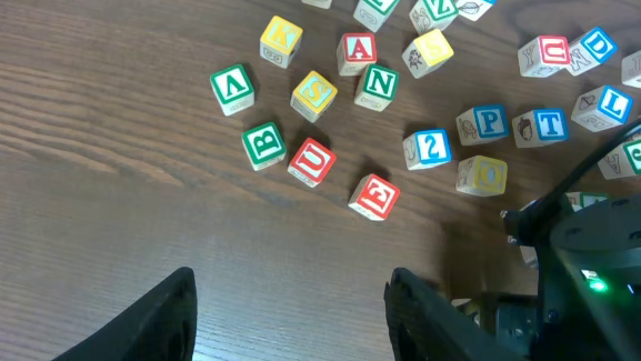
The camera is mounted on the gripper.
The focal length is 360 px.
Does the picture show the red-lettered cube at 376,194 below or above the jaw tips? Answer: above
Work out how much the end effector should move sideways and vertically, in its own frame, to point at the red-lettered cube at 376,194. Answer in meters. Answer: 0.075 m right; 0.088 m down
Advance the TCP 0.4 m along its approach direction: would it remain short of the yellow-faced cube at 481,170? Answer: no
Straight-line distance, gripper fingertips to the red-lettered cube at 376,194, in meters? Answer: about 0.224 m
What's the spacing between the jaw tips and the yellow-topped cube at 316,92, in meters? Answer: about 0.244 m
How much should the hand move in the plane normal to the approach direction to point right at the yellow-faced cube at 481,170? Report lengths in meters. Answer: 0.171 m right; 0.075 m down
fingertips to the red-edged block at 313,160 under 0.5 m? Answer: yes
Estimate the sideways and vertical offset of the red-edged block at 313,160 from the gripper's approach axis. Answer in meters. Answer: 0.022 m right; 0.062 m down
